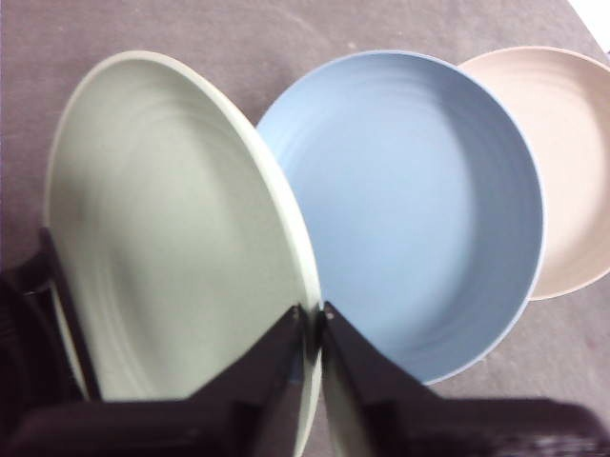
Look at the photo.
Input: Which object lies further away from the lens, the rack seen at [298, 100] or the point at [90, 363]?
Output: Not found.
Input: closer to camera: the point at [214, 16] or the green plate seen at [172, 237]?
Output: green plate seen at [172, 237]
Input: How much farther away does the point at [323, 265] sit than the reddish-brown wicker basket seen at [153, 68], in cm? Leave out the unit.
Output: No reddish-brown wicker basket visible.
